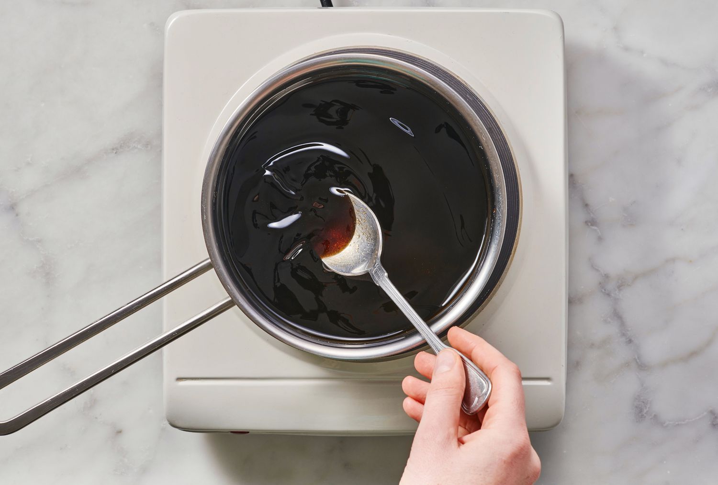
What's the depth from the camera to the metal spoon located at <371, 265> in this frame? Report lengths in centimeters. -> ~39.8 centimeters.
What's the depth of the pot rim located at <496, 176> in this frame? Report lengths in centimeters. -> ~38.6 centimeters.
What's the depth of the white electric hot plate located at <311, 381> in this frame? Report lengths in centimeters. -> ~44.5 centimeters.
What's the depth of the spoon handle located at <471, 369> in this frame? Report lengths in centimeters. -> ~37.7 centimeters.
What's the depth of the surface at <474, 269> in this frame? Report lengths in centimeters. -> ~40.3 centimeters.
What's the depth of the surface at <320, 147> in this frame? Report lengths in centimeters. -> ~40.3 centimeters.
